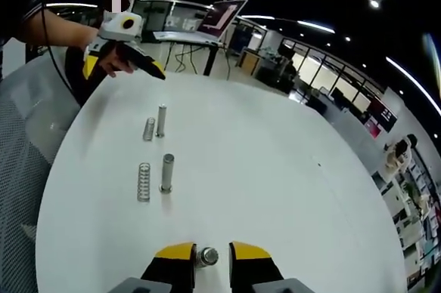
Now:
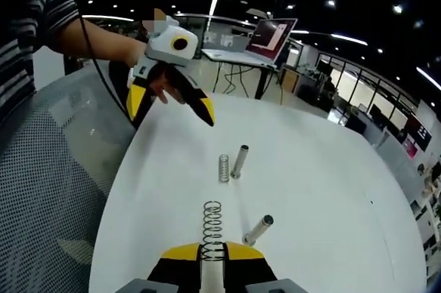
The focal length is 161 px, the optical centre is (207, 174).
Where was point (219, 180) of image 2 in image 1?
[144, 139]
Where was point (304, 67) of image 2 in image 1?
[265, 51]
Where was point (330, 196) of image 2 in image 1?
[264, 154]
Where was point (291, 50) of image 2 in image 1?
[254, 35]
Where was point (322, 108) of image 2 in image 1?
[282, 89]
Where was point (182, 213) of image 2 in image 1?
[109, 168]
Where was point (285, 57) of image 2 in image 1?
[247, 40]
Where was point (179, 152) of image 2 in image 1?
[114, 121]
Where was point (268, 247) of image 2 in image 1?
[185, 194]
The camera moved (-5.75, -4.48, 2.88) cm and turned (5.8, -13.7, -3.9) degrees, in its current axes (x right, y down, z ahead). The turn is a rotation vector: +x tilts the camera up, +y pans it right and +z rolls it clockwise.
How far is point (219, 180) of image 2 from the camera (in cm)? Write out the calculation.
Same point in image 1: (144, 139)
Lens distortion: too large to triangulate
Depth ≈ 24.7 cm
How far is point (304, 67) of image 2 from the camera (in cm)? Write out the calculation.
Same point in image 1: (265, 51)
Lens distortion: too large to triangulate
Depth ≈ 353.7 cm
